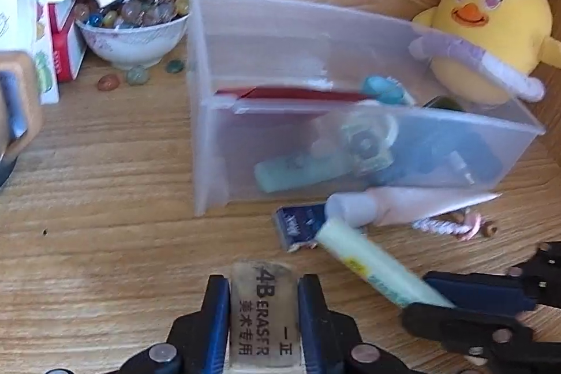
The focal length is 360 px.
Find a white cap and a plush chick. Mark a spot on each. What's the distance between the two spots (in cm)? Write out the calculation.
White cap: pixel (356, 208), depth ≈ 18.9 cm
Plush chick: pixel (491, 4), depth ≈ 27.5 cm
Difference in the image plane ≈ 27.9 cm
Depth difference = 27.5 − 18.9 = 8.6 cm
Distance = √(difference in the image plane² + depth difference²) = √(27.9² + 8.6²) = 29.2 cm
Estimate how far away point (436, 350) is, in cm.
16.5
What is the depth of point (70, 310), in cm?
14.8
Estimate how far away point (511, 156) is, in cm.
22.9
